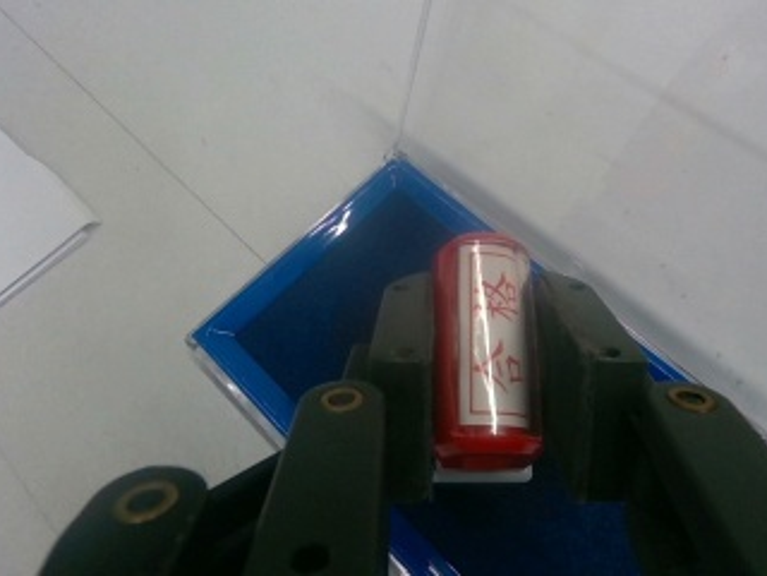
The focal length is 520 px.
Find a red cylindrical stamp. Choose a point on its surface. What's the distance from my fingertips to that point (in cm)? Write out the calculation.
Where the fingertips would meet: pixel (479, 317), depth: about 11.2 cm
Red cylindrical stamp: pixel (485, 363), depth: about 8.9 cm
Forward = object depth - fingertip depth = 8.9 - 11.2 = -2.3 cm
Right of the fingertips: about -0.1 cm
Down from the fingertips: about 0.6 cm
Straight-line distance = sqrt(forward^2 + right^2 + down^2) = sqrt((-2.3)^2 + (-0.1)^2 + 0.6^2) = 2.4 cm
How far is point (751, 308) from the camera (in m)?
0.16
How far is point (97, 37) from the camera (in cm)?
21.6
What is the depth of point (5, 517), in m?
0.14
